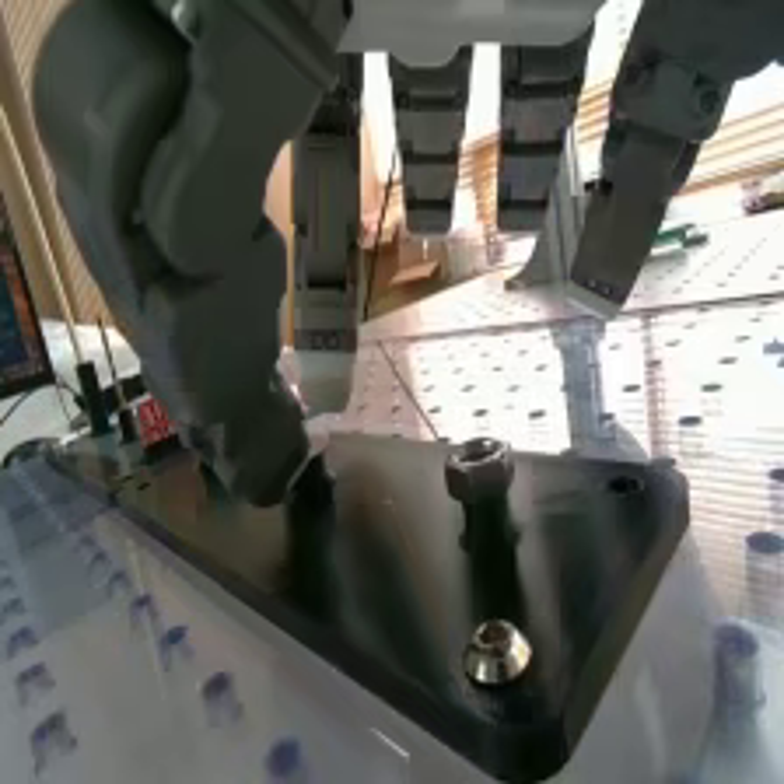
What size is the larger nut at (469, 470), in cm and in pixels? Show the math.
Actual span: about 1.3 cm
Opposite edges: (446, 470), (512, 470)
Apparent span = 512 - 446 = 66 px
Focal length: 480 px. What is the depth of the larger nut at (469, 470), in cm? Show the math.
Distance = focal length * actual span / apparent span = 480 * 1.3 / 66 = 9.5 cm
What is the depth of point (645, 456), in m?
0.123
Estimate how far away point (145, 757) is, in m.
0.080
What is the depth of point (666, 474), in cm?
10.0
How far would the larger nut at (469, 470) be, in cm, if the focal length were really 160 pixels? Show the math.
Distance = focal length * actual span / apparent span = 160 * 1.3 / 66 = 3.2 cm
